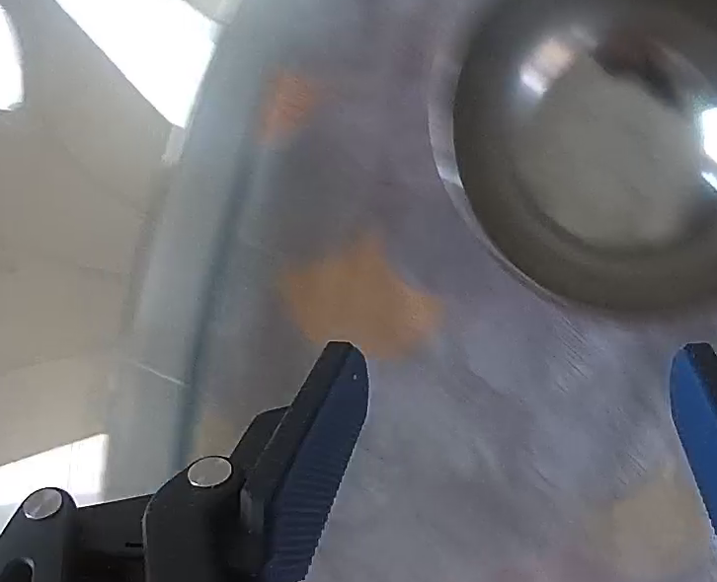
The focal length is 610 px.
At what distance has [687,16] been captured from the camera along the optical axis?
154 millimetres

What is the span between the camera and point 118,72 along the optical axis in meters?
0.283

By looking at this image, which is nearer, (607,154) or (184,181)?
(607,154)

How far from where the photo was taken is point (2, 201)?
0.253m

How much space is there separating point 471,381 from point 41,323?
0.720ft

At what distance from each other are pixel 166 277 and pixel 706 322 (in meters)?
0.209

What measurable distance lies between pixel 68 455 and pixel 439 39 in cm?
27.4

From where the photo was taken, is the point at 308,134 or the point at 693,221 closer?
the point at 693,221

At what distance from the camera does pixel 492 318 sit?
0.698 ft

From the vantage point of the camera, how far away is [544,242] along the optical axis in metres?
0.172

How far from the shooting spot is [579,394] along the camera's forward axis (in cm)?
20.8

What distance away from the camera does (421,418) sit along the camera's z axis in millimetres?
217

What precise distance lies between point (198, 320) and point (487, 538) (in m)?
0.135

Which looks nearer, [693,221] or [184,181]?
[693,221]

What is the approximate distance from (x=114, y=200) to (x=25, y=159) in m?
0.057

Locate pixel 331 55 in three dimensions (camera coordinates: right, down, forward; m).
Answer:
(-0.013, -0.088, 0.218)

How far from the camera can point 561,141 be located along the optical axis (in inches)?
8.04

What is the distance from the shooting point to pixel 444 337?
0.707 feet

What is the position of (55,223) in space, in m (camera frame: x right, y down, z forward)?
(-0.156, -0.027, 0.281)

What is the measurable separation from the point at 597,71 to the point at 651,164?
0.040m

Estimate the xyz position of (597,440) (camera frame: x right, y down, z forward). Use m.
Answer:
(0.085, 0.058, 0.208)
